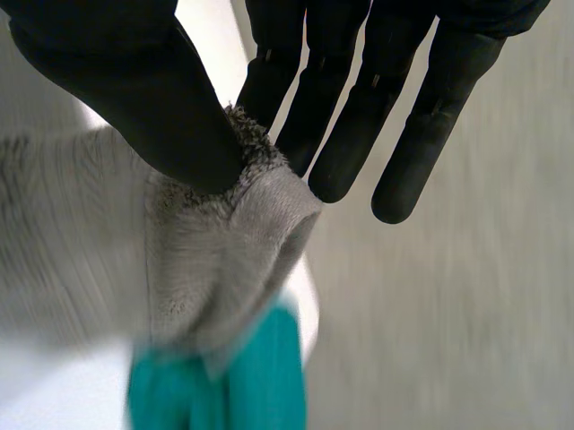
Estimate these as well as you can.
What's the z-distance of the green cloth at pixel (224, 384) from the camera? ~24.6 centimeters
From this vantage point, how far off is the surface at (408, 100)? ~55.8 centimeters
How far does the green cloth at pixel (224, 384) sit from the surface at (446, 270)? ~45.3 centimeters
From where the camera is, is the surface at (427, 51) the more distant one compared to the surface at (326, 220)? No
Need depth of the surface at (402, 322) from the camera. ~61.4 centimeters
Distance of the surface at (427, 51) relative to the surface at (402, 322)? ~44.5 centimeters
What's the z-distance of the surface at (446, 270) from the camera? ~57.8 centimeters
